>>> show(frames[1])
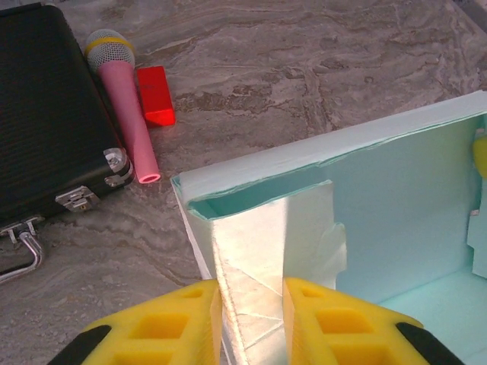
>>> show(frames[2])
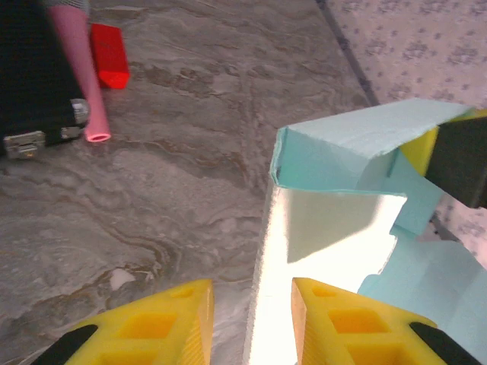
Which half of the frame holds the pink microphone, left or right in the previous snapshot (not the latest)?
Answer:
Left.
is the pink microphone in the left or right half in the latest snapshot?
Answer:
Left.
